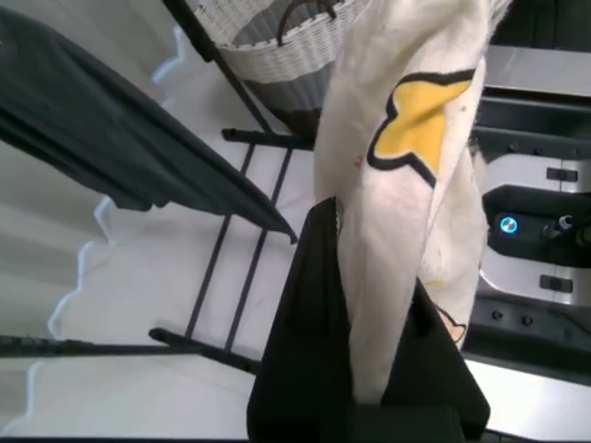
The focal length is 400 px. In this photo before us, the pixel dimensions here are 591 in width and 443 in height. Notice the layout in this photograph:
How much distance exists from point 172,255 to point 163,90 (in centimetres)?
68.2

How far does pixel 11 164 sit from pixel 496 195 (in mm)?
1295

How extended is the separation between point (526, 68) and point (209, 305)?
1.09 m

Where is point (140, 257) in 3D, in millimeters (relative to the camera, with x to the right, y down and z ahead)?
(-532, 127, 1396)

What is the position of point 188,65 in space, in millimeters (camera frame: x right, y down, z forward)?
(-425, -625, 1617)

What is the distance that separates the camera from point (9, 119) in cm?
60.0

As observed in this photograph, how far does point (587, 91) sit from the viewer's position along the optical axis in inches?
14.91

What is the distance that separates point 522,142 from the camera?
403 millimetres

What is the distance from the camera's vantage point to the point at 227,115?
1.49 meters

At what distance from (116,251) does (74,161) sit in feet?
2.58

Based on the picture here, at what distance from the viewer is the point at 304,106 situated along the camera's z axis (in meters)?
1.16

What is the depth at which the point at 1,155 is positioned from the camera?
114.5 cm

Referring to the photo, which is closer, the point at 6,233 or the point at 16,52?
the point at 16,52

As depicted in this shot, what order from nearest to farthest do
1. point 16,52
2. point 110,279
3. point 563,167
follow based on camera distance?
1. point 563,167
2. point 16,52
3. point 110,279

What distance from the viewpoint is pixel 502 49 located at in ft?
1.38

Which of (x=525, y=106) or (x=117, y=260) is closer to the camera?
(x=525, y=106)

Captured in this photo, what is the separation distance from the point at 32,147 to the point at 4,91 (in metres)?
0.12

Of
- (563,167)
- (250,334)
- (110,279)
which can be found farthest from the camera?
(110,279)

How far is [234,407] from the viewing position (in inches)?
44.98

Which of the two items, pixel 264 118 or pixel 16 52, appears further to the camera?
pixel 264 118

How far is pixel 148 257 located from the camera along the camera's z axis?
1386 millimetres

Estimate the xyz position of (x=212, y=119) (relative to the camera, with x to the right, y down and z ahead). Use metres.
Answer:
(-0.307, -0.378, 1.503)

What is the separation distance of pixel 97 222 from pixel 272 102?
79.6 cm
